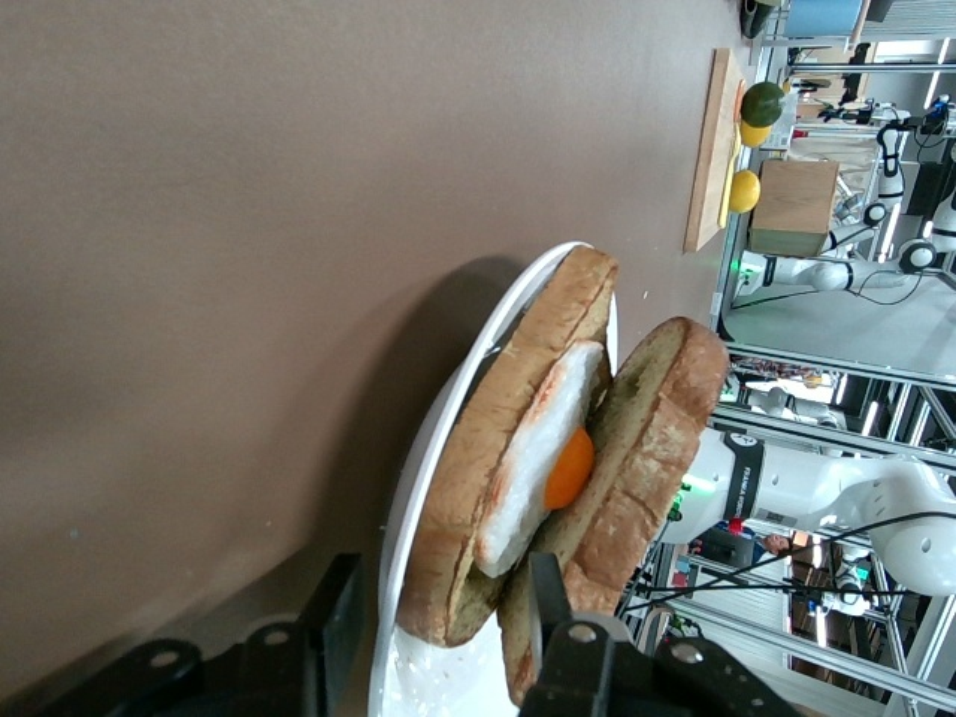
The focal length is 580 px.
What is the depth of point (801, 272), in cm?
250.8
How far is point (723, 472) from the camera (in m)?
0.812
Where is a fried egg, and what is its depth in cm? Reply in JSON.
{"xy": [545, 463], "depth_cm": 19.4}
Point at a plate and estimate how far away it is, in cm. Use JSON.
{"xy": [420, 680], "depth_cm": 20.2}
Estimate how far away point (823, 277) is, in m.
2.461
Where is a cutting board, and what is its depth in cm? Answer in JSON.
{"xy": [719, 127], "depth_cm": 73.4}
